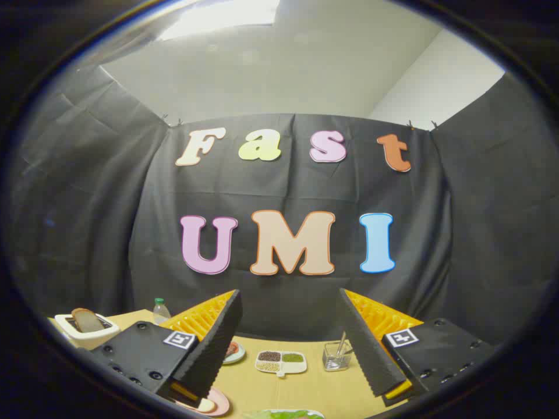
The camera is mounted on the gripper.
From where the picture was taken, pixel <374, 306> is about 9.6 cm away.
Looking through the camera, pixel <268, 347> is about 53.0 cm away.
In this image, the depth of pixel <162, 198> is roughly 86.5 cm.
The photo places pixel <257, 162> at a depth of 88.5 cm.
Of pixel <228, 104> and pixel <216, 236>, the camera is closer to pixel <216, 236>.
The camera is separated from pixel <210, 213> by 82.3 cm.
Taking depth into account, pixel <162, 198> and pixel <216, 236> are 40.4 cm apart.
